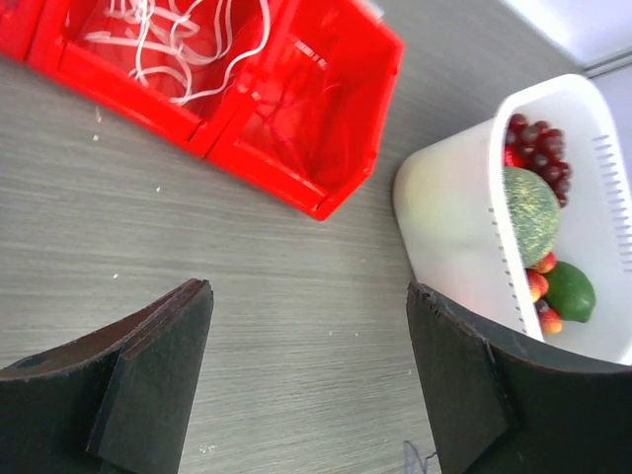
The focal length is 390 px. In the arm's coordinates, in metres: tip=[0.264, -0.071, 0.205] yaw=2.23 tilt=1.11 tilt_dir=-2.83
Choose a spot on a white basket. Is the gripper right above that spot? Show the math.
White basket: at (448, 195)
Going straight down, the gripper lands at: (176, 287)
Gap right in the image ~ 0.217 m
Gap up in the image ~ 0.084 m
Image right, in the arm's axes = (cos(yaw), sin(yaw)) = (cos(2.23), sin(2.23)) = (-0.612, 0.790)
Image up, in the arm's axes = (-sin(yaw), cos(yaw)) = (-0.790, -0.612)
Move = gap right * image right + gap up * image up = 0.217 * (-0.612, 0.790) + 0.084 * (-0.790, -0.612) = (-0.199, 0.120) m
Goal = tip + move = (0.264, -0.071) + (-0.199, 0.120) = (0.065, 0.049) m
Length of the move = sqrt((-0.199)**2 + 0.120**2) = 0.232 m
Lined up (within 0.02 m)? 0.232 >= 0.02, so no
